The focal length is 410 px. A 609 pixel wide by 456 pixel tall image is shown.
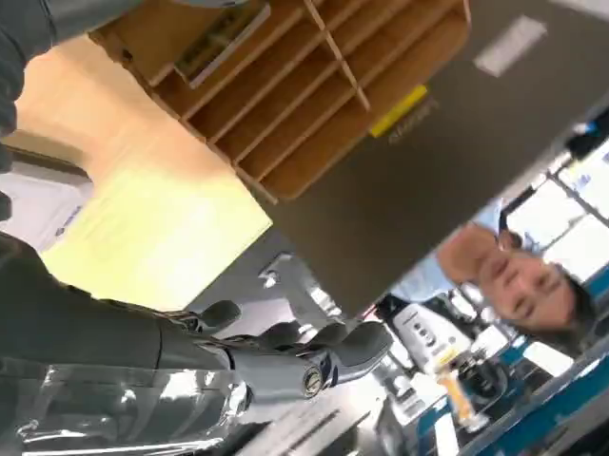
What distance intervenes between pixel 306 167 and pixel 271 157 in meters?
0.03

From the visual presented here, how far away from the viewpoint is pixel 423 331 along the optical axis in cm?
214.6

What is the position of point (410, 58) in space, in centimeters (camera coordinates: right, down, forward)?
(7.8, -12.6, 30.8)

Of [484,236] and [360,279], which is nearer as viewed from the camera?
[360,279]

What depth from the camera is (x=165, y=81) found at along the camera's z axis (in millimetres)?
240

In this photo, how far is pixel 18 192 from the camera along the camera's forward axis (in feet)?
0.91

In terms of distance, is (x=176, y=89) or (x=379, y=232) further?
(x=379, y=232)

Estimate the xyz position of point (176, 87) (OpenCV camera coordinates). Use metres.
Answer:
(-0.076, -0.083, 0.241)

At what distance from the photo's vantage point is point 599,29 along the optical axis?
36.0 cm

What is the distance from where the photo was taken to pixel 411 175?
385 mm

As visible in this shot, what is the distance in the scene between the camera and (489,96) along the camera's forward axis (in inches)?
15.02

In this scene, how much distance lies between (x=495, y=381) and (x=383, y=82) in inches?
87.64

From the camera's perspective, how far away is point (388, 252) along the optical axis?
0.37m

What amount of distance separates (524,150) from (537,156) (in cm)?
1.1

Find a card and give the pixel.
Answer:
(221, 37)

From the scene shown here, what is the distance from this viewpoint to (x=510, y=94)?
0.37 m

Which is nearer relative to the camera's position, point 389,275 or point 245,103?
point 245,103

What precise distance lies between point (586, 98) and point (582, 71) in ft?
0.09
